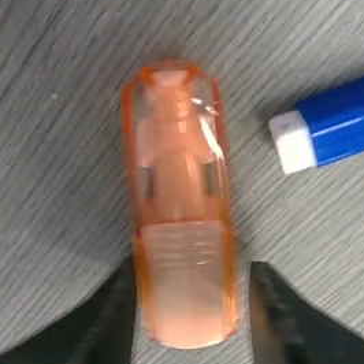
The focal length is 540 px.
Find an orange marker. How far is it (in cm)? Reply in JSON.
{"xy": [177, 199], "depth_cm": 12.0}
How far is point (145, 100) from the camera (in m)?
0.114
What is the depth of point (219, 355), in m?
0.182
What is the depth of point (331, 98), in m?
0.121
